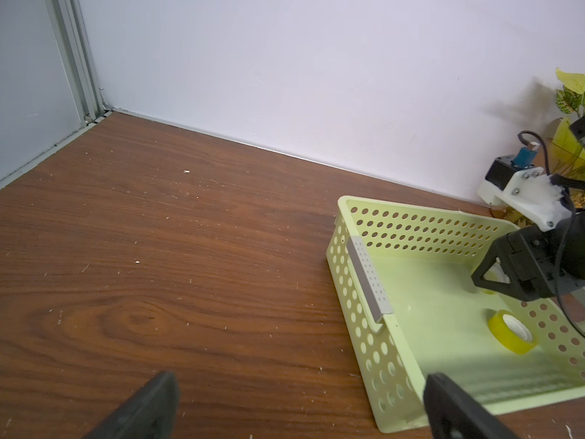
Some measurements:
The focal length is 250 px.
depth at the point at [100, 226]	29 centimetres
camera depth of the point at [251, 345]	22 centimetres
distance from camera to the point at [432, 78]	48 centimetres
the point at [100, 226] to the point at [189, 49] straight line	34 centimetres
